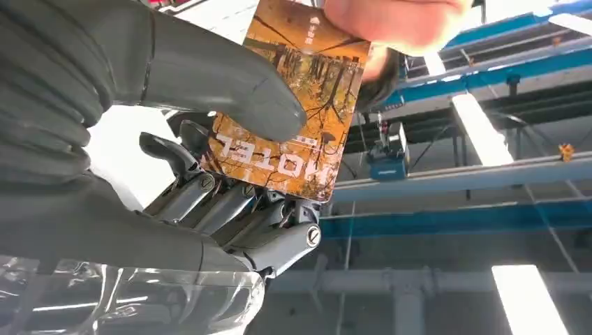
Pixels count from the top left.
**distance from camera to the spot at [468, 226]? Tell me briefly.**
About 6.7 feet.

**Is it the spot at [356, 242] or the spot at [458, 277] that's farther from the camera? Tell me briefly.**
The spot at [356, 242] is further.

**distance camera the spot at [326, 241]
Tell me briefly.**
The camera is 8.4 feet from the spot at [326, 241].

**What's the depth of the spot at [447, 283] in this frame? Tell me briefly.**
5.7 feet, roughly.

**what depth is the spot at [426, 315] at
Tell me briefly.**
Maybe 5.6 feet.

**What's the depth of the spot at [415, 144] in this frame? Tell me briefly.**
10.3 feet from the camera.

